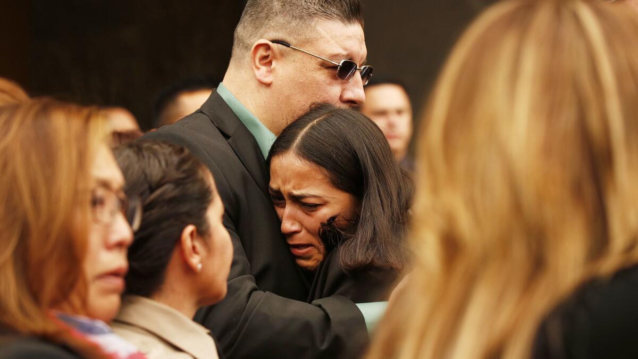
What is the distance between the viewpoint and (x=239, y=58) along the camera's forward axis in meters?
3.55

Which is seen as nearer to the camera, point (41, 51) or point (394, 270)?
point (394, 270)

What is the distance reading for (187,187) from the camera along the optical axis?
219cm

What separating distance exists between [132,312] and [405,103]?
440cm

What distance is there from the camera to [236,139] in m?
3.15

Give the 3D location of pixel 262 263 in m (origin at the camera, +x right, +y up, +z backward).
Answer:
(-0.19, -0.28, -2.95)

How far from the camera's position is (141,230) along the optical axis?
6.94 ft

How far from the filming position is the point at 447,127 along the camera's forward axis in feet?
5.12

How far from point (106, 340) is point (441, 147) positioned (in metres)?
0.78

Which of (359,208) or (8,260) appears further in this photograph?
(359,208)

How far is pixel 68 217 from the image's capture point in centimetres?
167

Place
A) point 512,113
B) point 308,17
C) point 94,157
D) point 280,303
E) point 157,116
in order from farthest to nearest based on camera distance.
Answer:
point 157,116 → point 308,17 → point 280,303 → point 94,157 → point 512,113

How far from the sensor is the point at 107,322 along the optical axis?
193 centimetres

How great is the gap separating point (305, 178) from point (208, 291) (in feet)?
2.93

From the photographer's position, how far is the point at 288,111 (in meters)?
3.41

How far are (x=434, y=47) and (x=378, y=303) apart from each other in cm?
358

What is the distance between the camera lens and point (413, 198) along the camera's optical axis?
3180mm

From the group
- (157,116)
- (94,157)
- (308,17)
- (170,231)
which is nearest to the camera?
(94,157)

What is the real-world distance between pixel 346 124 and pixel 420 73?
3.21 m

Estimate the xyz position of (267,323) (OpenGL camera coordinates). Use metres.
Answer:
(-0.16, -0.44, -2.67)

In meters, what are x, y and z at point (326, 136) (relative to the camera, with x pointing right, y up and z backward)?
(0.03, 0.15, -3.11)

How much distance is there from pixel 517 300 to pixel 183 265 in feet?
3.20

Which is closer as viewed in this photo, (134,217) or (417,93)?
(134,217)
